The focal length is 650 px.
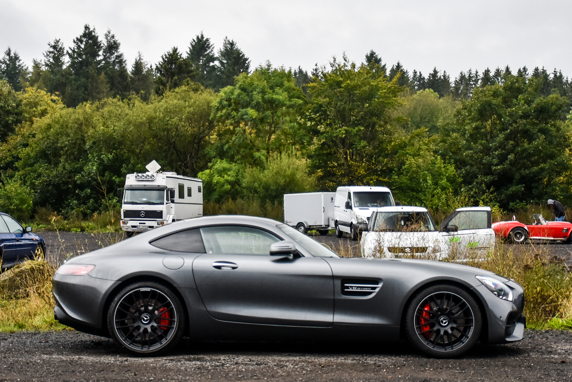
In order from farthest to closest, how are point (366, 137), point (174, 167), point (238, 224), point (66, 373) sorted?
point (174, 167)
point (366, 137)
point (238, 224)
point (66, 373)

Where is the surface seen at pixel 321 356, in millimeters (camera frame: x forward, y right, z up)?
(6173, 341, -1570)

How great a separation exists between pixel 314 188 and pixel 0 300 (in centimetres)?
3136

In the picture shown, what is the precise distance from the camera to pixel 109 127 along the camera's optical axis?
48112 mm

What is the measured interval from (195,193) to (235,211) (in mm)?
4760

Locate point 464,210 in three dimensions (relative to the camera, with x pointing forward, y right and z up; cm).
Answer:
(1777, 486, -54)

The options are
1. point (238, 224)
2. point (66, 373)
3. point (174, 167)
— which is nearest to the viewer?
point (66, 373)

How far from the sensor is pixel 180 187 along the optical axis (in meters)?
33.1

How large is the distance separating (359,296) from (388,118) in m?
35.5

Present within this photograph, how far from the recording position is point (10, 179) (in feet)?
152

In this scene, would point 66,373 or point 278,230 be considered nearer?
point 66,373

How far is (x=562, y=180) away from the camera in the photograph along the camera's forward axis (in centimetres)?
4039

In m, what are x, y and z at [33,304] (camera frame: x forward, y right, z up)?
(9.11, -3.53, -1.58)

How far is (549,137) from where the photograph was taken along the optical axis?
1588 inches

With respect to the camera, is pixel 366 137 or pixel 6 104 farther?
pixel 6 104

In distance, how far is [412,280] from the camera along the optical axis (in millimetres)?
6068

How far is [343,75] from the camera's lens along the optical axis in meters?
40.6

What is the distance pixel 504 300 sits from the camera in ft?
19.9

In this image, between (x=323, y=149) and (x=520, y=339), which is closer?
(x=520, y=339)

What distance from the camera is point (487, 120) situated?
138 ft

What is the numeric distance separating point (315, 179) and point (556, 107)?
15.5 meters

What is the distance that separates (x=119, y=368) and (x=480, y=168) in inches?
1478

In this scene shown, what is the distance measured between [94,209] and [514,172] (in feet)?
92.1
